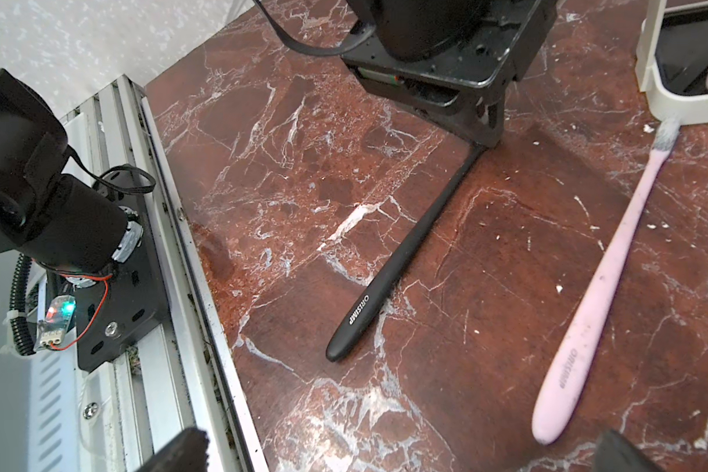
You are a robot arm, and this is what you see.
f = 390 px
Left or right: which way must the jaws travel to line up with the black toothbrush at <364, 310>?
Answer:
left
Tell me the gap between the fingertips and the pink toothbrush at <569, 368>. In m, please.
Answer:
0.119m
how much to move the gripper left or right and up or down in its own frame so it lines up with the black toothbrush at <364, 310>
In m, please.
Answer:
left: 0.020m, then down: 0.060m
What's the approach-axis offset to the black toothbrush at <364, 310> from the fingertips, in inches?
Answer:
4.9in
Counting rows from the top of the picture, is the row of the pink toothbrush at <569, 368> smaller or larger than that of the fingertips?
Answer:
smaller
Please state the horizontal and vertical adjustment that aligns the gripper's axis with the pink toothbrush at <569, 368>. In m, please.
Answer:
right: 0.080m, then down: 0.050m
